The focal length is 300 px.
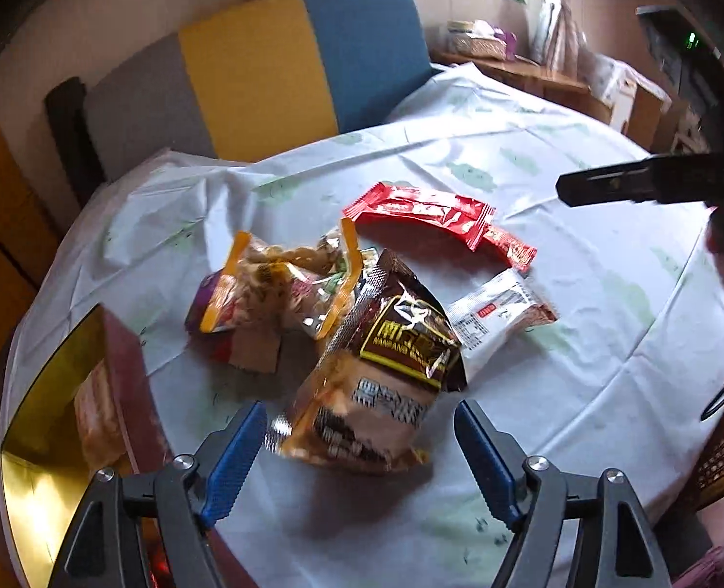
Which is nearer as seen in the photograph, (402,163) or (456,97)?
(402,163)

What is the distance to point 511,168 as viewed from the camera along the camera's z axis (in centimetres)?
30.8

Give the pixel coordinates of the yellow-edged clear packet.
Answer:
[270, 282]

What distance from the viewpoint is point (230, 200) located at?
12.01 inches

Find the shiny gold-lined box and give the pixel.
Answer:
(42, 408)

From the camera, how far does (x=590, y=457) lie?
116mm

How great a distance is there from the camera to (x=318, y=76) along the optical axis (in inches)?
27.52

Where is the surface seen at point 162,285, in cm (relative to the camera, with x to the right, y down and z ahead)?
(-19.0, -1.2, 24.0)

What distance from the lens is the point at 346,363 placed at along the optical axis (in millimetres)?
130

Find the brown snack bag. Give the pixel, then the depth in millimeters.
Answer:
(381, 369), 123 millimeters

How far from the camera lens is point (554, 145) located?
0.355 metres

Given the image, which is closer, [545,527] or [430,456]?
[545,527]

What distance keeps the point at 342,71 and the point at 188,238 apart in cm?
75.8

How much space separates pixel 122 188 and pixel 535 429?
814 mm

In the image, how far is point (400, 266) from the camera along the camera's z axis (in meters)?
0.163

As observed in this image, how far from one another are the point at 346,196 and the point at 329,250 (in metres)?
0.129

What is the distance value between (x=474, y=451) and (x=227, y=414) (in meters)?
0.145

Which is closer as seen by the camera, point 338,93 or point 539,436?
point 539,436

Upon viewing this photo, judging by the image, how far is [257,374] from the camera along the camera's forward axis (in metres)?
0.180

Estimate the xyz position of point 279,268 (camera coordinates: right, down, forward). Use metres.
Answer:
(-0.047, -0.015, 0.164)
